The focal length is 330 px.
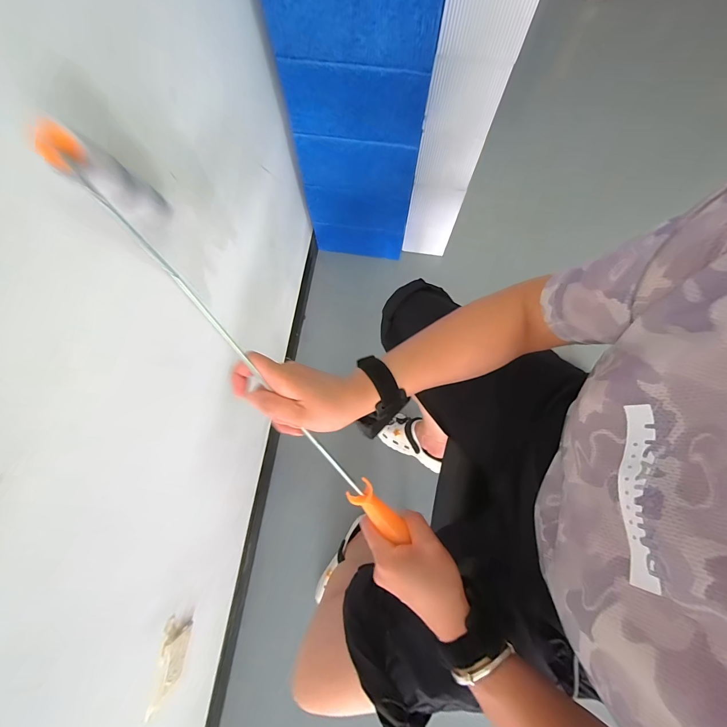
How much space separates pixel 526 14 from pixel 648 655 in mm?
853

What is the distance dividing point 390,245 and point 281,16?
62.7 cm

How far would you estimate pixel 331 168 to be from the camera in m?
0.847

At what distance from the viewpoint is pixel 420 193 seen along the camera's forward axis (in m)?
0.922

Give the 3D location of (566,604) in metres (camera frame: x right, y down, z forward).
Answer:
(0.156, 0.185, 0.251)

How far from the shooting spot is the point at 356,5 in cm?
53.0

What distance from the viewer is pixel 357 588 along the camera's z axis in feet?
1.584

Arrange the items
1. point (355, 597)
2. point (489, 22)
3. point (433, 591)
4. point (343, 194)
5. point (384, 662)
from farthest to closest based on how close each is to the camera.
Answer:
point (343, 194) → point (489, 22) → point (355, 597) → point (384, 662) → point (433, 591)

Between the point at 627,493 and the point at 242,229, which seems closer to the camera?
the point at 627,493

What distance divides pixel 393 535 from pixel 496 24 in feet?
2.717

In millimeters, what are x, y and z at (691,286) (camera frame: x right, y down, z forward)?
(212, -50, 211)

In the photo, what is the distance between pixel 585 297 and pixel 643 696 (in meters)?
0.267

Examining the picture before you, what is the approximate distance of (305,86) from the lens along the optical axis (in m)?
0.657

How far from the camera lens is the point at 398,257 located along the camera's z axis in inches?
45.19

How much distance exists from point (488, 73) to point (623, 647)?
86.6 centimetres

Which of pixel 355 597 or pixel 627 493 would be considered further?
pixel 355 597

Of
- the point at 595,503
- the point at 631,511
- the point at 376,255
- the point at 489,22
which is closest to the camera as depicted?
the point at 631,511

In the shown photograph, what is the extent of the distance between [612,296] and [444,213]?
847 mm

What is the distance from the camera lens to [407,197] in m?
0.916

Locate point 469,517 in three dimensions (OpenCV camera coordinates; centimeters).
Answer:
(16.7, 24.2, 51.5)

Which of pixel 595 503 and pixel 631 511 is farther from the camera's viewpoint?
pixel 595 503

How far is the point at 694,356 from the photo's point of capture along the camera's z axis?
209mm

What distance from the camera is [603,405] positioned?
0.271m
